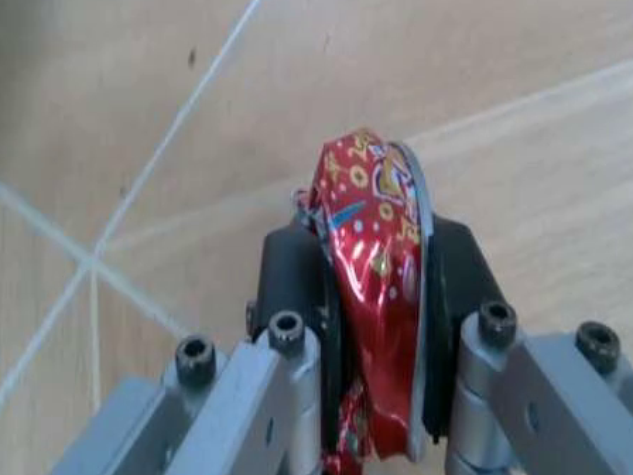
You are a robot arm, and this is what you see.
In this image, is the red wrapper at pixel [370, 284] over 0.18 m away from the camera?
Nope
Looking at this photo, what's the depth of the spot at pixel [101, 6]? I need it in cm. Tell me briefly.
The range from the camera to the spot at pixel [101, 6] is 23.8 cm.
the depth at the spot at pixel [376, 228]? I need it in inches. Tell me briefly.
In camera coordinates, the spot at pixel [376, 228] has a depth of 4.1 in.
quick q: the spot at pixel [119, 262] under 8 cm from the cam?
Nope
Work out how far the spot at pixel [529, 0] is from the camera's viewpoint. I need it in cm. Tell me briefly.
Seen from the camera, the spot at pixel [529, 0] lies at a depth of 22.2 cm.
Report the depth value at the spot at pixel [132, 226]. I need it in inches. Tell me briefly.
The z-distance from the camera to the spot at pixel [132, 226] is 7.5 in.
